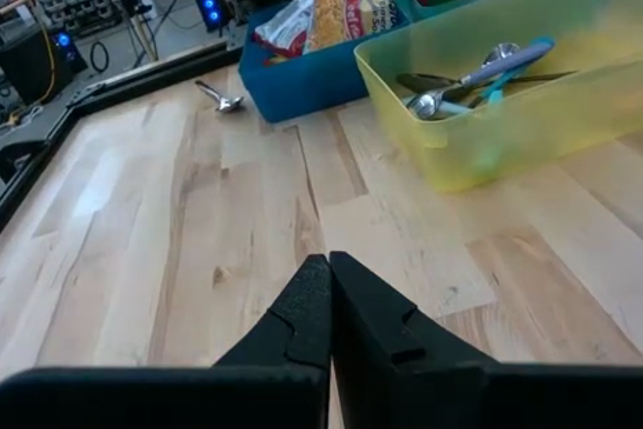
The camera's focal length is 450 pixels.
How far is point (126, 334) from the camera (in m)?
0.316
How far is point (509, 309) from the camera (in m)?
0.241
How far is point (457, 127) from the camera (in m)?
0.291
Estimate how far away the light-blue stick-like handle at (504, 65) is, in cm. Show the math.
Actual size ≈ 8.8 cm
Endpoints: (465, 85), (552, 42)
Size in the image = √((552 - 465)² + (85 - 42)²) = 97 px
Depth = focal length · actual size / size in the image = 450 · 8.8 / 97 = 40.8 cm
